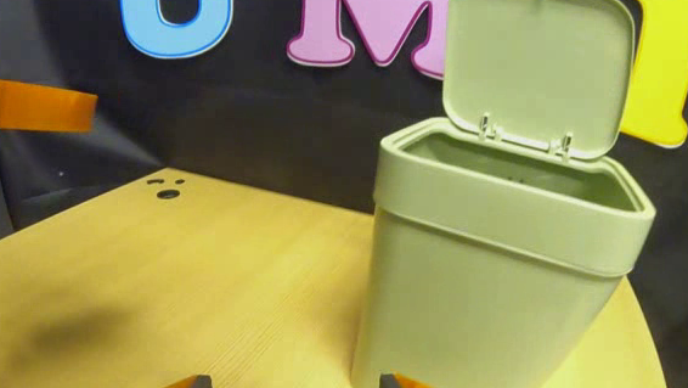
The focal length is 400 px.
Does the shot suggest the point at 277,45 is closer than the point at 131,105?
Yes

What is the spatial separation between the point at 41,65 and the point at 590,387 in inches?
49.27

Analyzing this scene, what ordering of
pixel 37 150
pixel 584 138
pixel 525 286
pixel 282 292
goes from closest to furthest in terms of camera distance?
1. pixel 525 286
2. pixel 584 138
3. pixel 282 292
4. pixel 37 150

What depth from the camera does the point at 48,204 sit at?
793mm

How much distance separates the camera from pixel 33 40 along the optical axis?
1.972 ft

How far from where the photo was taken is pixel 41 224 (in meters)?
0.611

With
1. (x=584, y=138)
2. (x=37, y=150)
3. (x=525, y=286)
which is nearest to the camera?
(x=525, y=286)

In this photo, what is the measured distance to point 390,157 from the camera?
273 millimetres

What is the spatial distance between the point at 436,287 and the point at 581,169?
0.737 feet

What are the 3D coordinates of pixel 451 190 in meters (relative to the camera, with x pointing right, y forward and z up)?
(0.072, 0.251, 0.003)

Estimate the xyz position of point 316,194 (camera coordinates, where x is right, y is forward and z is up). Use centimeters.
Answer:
(-5.5, 79.2, 0.0)

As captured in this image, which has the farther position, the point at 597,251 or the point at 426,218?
the point at 426,218

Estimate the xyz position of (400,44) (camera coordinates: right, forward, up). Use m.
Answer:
(0.093, 0.560, 0.263)

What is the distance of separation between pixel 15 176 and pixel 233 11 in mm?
710

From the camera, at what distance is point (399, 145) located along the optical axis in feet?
0.978

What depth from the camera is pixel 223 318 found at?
0.458 meters

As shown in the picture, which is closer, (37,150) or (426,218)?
(426,218)

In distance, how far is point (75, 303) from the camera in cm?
42.5

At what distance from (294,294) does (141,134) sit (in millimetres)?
618

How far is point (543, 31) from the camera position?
32.8 cm

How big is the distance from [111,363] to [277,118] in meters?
0.551

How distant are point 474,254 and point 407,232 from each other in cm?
5.3

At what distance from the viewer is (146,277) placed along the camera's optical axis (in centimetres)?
51.4
